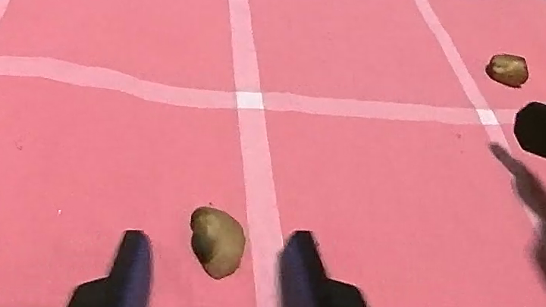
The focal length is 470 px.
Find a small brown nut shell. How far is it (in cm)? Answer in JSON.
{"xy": [217, 239], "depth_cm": 12.1}
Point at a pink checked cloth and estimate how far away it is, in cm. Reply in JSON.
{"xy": [19, 89], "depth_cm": 15.2}
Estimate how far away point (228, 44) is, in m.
0.19
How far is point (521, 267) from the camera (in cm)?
12.7
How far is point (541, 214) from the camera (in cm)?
14.3
